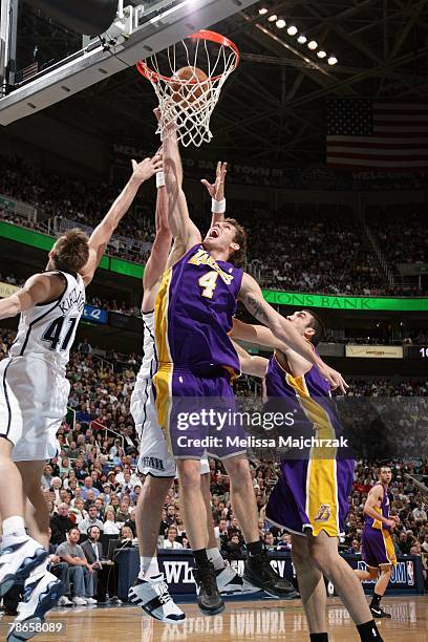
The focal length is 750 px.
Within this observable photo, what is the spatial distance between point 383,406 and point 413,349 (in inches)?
1062

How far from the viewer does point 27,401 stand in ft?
15.5

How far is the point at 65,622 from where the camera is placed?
302 inches

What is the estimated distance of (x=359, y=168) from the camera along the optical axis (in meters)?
27.6

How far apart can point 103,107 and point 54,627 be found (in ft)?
88.5

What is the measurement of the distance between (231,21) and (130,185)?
69.2ft

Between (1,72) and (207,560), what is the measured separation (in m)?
4.03

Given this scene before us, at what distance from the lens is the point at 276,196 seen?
3619 cm

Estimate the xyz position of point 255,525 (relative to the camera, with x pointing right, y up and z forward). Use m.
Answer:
(0.27, -1.31, 4.84)

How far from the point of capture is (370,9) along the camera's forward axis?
25.1 metres

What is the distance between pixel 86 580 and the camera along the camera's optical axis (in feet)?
35.7

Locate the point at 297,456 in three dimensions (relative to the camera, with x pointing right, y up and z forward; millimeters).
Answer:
(532, -867, 4809)

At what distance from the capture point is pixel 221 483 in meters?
16.4

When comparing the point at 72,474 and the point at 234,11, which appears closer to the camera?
the point at 234,11

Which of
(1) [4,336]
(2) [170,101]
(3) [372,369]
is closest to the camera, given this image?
(2) [170,101]

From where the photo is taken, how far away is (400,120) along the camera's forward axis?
27.3 meters

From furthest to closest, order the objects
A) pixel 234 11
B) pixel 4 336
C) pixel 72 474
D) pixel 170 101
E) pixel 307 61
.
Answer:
pixel 307 61, pixel 4 336, pixel 72 474, pixel 170 101, pixel 234 11

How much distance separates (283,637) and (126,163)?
92.7 ft

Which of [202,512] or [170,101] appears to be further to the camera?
[170,101]

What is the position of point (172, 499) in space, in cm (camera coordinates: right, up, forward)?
(-77, -334, 1407)

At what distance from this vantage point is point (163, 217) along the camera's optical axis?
536 cm

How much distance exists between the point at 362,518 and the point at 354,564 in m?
2.64

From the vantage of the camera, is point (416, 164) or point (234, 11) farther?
point (416, 164)
